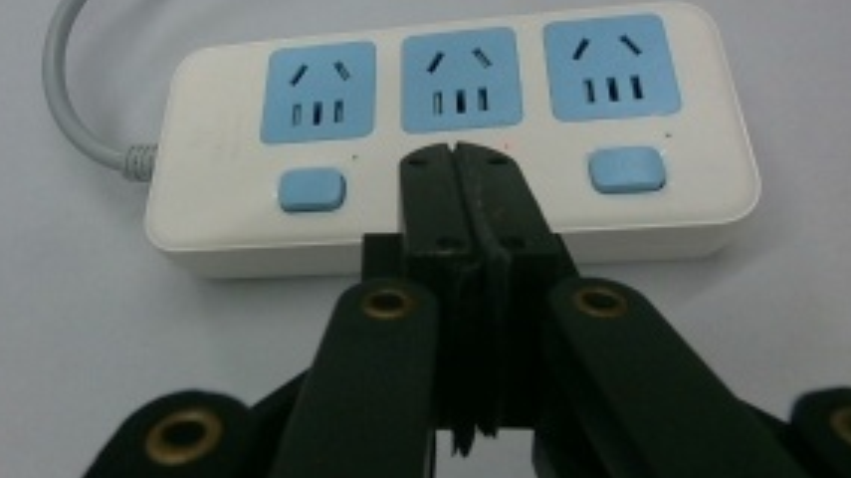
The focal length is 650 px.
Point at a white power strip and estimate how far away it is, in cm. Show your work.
Pixel: (592, 91)
Edge pixels: (159, 156), (740, 127)
Apparent size = √((740 − 159)² + (156 − 127)²) = 582 px
True size ≈ 16.4 cm
Depth = focal length × true size / apparent size = 650 × 16.4 / 582 = 18.3 cm
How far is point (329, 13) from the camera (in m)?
0.248
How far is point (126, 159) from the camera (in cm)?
20.7
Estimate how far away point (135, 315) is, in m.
0.204
